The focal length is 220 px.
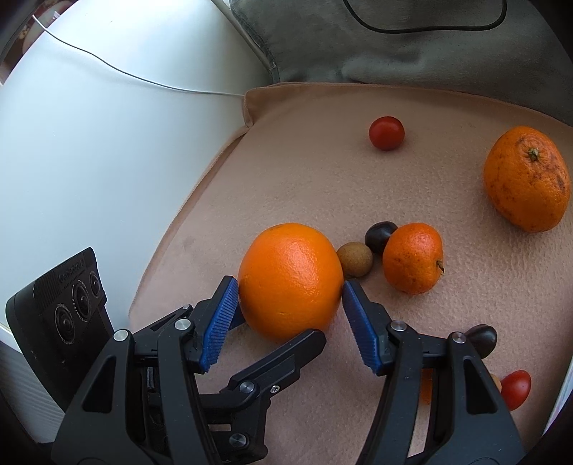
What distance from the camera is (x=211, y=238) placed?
0.237 m

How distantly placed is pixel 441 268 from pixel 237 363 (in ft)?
0.516

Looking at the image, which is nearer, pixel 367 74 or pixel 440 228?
pixel 440 228

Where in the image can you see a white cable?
(118, 70)

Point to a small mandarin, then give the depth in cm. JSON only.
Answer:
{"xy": [413, 258], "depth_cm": 9.8}

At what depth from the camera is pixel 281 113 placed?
292mm

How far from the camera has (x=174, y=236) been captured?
0.927 feet

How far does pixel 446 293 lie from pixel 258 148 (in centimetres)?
26.2

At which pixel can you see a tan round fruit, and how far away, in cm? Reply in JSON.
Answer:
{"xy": [355, 259], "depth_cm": 13.3}

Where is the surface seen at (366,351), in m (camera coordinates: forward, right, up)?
(0.073, 0.031, -0.049)

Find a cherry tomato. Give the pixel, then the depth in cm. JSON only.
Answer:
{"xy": [387, 132], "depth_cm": 16.3}

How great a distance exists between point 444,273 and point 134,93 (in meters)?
0.359

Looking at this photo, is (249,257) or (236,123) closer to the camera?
(249,257)

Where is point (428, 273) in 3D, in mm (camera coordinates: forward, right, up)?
(95, 72, -24)

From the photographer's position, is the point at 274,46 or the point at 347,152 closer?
the point at 347,152

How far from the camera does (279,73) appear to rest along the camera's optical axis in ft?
0.912

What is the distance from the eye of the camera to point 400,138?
0.162 meters

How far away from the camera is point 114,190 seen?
0.215m

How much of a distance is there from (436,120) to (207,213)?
0.280 m

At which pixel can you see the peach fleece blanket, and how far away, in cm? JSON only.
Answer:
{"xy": [304, 186], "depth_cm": 20.4}

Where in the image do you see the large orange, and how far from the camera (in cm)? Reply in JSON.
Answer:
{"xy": [290, 281], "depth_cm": 10.7}

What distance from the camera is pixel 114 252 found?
0.236 metres

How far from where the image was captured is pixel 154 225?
0.274 m
